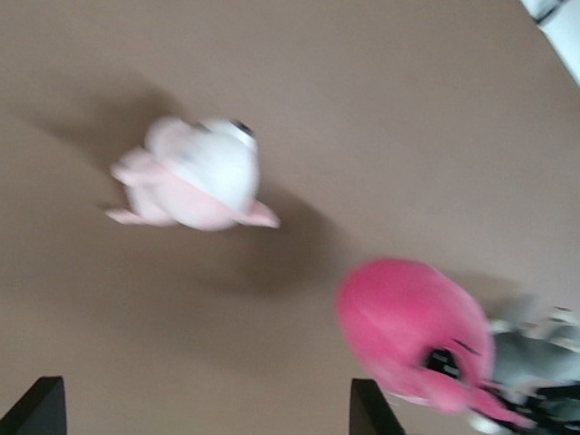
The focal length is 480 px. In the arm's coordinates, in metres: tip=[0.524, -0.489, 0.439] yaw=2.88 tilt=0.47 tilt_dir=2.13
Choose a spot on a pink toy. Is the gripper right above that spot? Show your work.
Pink toy: at (193, 175)
Spot straight below the gripper: (93, 139)
Offset right in the picture ≈ 0.073 m
Offset up in the picture ≈ -0.007 m
Picture right, in the arm's axes = (cos(yaw), sin(yaw)) = (cos(2.88), sin(2.88)) = (-0.966, 0.259)
Picture up, in the arm's axes = (-sin(yaw), cos(yaw)) = (-0.259, -0.966)
Move = offset right · picture right + offset up · picture up = 0.073 · (-0.966, 0.259) + (-0.007) · (-0.259, -0.966) = (-0.069, 0.026) m
Target = tip + move = (0.524, -0.489) + (-0.069, 0.026) = (0.455, -0.463) m
Distance to move = √((-0.069)² + 0.026²) = 0.074 m
Lined up (within 0.02 m)? 0.074 ≥ 0.02, so no
